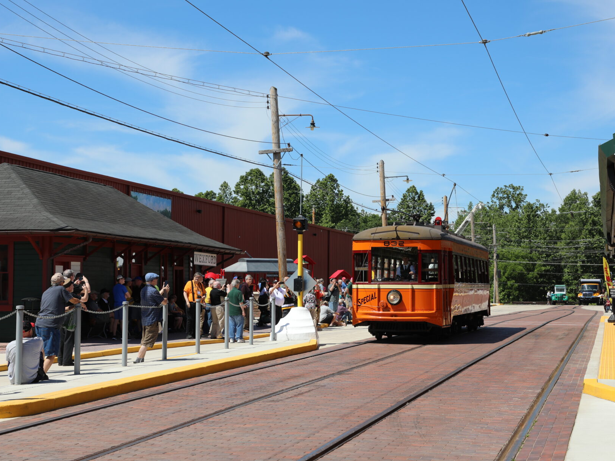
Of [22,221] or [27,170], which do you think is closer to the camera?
[22,221]

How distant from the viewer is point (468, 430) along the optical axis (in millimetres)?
8451

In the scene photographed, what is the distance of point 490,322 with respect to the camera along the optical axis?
114 ft

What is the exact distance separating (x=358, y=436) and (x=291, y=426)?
92 cm

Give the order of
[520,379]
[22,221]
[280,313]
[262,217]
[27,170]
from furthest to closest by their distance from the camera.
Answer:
[262,217] > [280,313] > [27,170] > [22,221] > [520,379]

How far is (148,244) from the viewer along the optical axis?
23.3 m

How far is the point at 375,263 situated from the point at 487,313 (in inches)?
394

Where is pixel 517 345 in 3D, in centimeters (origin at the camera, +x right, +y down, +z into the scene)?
(551, 301, 2042)

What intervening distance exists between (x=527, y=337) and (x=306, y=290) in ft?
24.4

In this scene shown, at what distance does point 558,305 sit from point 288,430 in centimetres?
7579

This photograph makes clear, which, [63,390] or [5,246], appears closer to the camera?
[63,390]

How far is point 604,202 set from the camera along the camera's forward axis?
484 inches

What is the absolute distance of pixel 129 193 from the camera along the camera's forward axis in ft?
107

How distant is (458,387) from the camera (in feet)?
39.3

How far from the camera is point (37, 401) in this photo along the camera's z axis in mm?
9815

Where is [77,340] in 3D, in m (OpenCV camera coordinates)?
(-3.76, 1.80, 12.66)

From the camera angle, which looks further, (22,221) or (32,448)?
(22,221)

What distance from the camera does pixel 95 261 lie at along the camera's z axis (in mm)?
22311

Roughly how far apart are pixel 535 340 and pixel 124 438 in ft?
54.4

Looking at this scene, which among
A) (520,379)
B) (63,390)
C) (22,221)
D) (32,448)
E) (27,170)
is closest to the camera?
(32,448)

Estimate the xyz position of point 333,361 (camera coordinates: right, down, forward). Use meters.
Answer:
(0.55, 2.75, 16.32)

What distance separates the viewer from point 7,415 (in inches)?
372

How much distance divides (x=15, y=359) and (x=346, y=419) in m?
5.30
